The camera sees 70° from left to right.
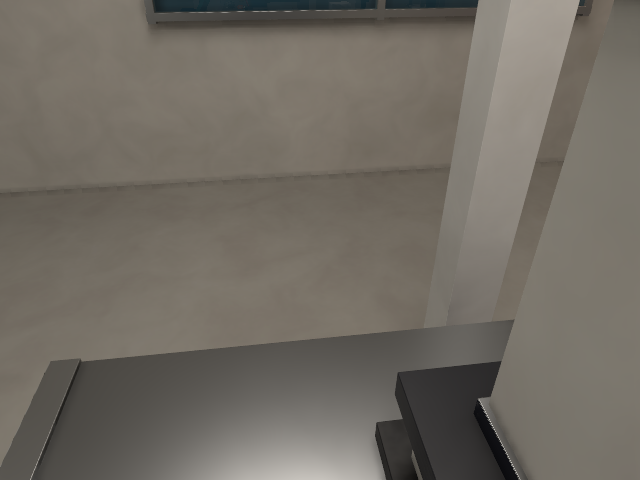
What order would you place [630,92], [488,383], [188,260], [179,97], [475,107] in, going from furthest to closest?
1. [179,97]
2. [188,260]
3. [475,107]
4. [488,383]
5. [630,92]

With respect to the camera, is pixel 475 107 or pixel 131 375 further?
pixel 475 107

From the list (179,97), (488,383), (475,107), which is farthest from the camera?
(179,97)

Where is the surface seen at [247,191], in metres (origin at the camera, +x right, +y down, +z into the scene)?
(-0.556, -0.372, 3.487)

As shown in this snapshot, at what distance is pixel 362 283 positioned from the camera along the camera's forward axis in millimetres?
2533

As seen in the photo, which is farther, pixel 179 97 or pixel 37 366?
pixel 179 97

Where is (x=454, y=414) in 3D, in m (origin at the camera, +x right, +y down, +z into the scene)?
(0.177, 0.229, 0.597)

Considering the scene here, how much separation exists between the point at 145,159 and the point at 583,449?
3540 millimetres

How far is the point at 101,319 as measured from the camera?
2289 millimetres

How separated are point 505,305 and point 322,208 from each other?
1.418 meters

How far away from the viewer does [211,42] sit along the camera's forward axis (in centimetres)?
309.7

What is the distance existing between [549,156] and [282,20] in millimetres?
2517

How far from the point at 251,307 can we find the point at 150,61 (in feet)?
6.288

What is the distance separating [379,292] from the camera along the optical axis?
97.14 inches

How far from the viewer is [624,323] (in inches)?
13.45

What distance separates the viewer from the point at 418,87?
3.455 m

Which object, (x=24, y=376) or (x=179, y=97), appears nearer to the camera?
(x=24, y=376)

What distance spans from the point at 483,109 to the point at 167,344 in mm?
1699

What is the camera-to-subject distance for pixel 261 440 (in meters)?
0.796

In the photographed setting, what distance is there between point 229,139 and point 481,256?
2.457 metres

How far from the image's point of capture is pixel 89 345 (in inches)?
84.22

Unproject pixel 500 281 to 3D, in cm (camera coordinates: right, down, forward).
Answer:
(63.0, 14.5, 158.7)

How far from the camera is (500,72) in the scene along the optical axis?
3.893 ft
